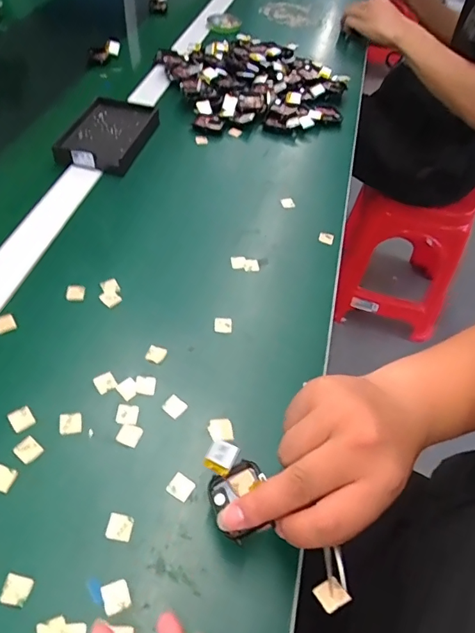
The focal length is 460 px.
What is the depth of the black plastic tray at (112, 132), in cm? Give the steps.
Endpoints: (54, 158), (158, 110)
Actual span ≈ 14.7 cm
Span in the image = √((158 - 54)² + (158 - 110)²) = 115 px
Distance from the camera = focal length · actual span / span in the image = 460 · 14.7 / 115 = 58.8 cm
